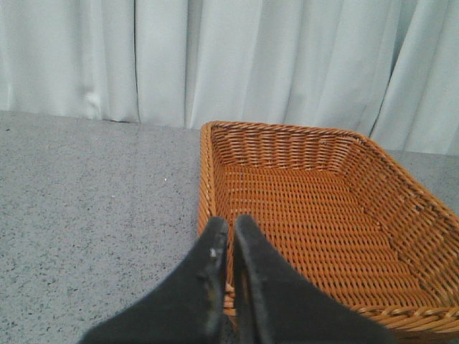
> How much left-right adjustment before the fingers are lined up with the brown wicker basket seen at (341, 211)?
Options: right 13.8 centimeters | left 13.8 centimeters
right 13.8 centimeters
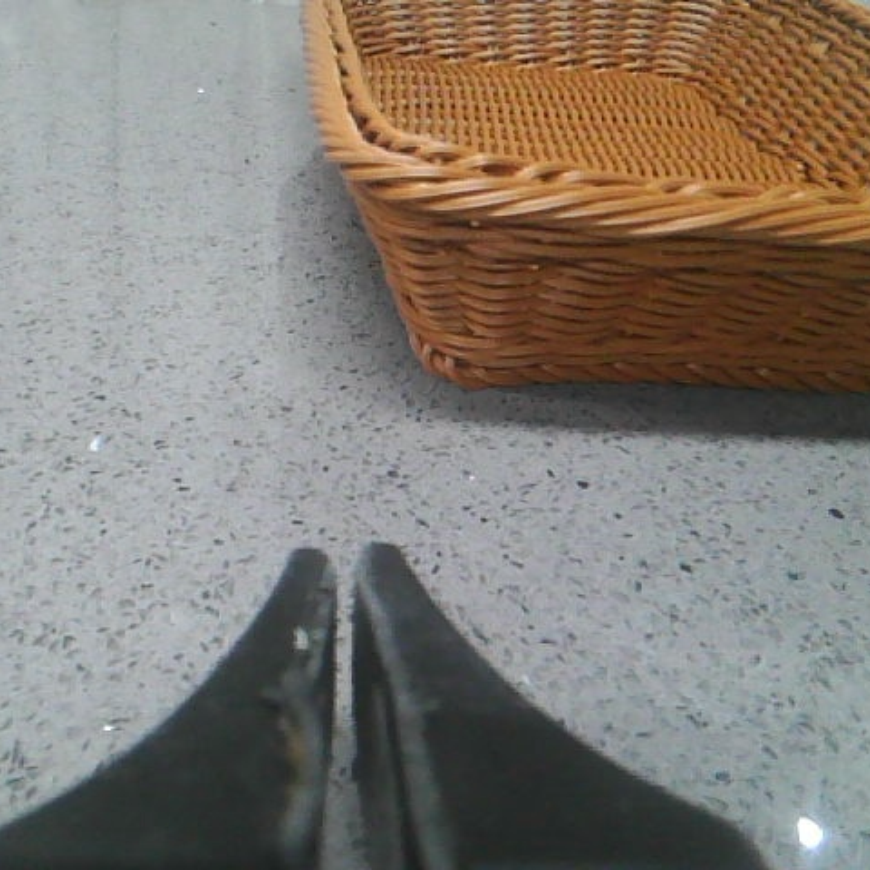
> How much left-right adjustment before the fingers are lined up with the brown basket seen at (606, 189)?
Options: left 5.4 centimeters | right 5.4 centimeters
right 5.4 centimeters
